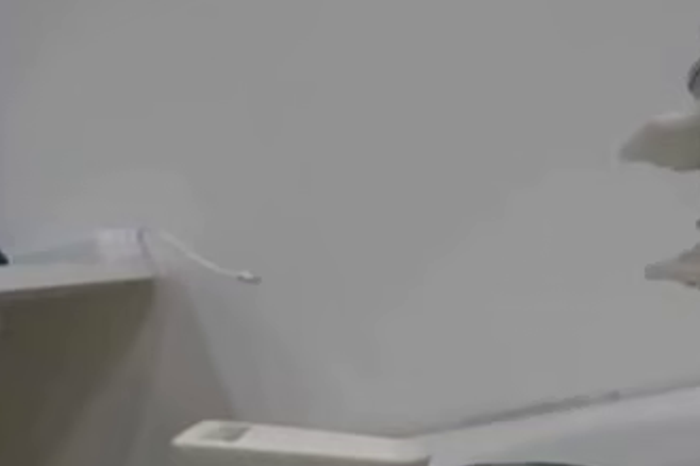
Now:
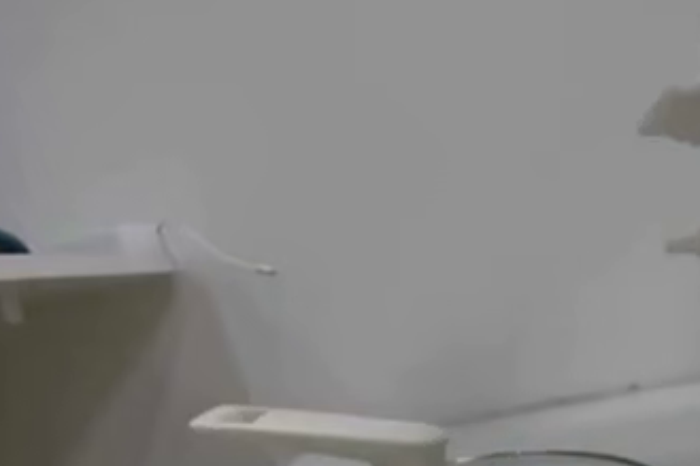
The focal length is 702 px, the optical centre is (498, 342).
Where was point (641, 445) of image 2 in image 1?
[621, 458]
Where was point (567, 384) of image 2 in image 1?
[548, 393]
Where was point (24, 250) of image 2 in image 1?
[2, 260]
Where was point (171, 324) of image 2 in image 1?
[151, 330]
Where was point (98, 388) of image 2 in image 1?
[77, 394]
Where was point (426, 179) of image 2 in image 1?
[409, 189]
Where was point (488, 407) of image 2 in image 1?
[469, 415]
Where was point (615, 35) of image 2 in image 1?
[599, 48]
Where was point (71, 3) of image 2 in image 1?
[50, 5]
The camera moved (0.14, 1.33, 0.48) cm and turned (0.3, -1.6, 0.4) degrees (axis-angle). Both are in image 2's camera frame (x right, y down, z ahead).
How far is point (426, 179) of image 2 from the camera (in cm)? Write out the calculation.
Match in image 1: (409, 189)
Lens distortion: small
With the camera's turn undone = (409, 189) rotated by (-0.3, 1.6, -0.4) degrees = (428, 194)
Shift in y = 194 - 179 = 15 px
Pixels from centre = 194 - 342 = -148 px
Depth = (focal length * move down - pixels from centre * move ahead) / shift = (702 * 1.33 - (-148) * 0.48) / 15 = (933.66 - (-71.04)) / 15 = 1004.7 / 15 = 67.0 cm
